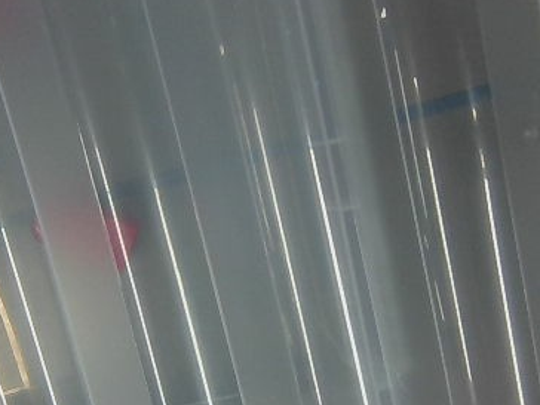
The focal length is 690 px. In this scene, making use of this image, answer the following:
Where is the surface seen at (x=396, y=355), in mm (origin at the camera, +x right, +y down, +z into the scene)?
(87, 106, 472)

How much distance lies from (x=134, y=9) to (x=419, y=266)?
0.249 m

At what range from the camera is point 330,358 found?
0.468m

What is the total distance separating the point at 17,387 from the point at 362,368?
0.234 metres

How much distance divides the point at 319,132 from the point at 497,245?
144 millimetres

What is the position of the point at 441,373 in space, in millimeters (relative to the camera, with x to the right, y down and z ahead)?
(119, 119, 477)

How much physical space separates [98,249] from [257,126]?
13.1 cm

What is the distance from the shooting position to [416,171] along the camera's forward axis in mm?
456

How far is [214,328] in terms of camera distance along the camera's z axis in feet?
1.505

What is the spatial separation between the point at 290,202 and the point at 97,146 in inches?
5.11

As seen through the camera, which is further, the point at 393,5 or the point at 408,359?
the point at 408,359

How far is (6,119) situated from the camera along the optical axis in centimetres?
42.9

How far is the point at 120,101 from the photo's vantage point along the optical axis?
43.5 cm

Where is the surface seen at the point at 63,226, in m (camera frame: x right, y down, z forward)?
(-0.134, 0.015, 0.440)

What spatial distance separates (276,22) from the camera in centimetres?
43.8

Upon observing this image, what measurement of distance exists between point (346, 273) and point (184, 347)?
0.120m

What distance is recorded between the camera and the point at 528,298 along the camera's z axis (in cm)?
47.3

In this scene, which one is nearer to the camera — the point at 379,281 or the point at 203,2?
the point at 203,2

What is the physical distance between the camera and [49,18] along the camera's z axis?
424 millimetres

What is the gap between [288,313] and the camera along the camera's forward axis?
46.2 centimetres

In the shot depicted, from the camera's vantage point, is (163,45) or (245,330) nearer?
(163,45)
